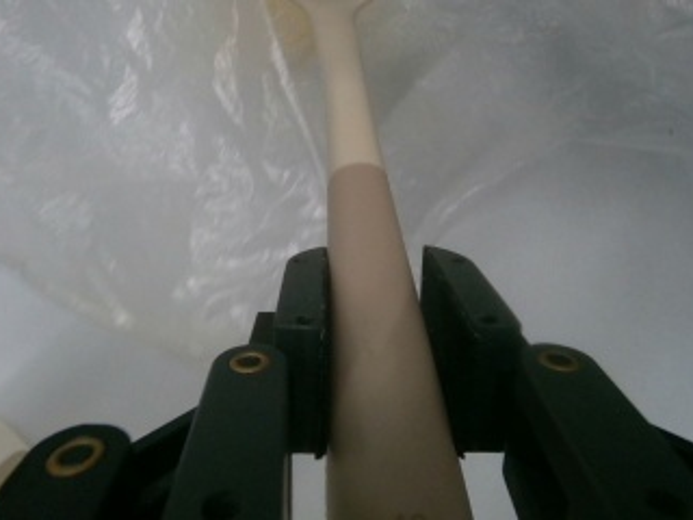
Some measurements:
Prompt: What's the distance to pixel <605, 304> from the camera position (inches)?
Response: 8.3 inches

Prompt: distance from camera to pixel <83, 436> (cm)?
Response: 6.0 centimeters

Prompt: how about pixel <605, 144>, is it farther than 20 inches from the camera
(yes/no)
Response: no

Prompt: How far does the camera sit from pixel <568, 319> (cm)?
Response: 20.8 centimeters

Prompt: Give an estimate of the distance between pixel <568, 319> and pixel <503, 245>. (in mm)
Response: 42 millimeters

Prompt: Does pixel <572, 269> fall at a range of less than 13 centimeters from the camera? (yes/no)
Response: no

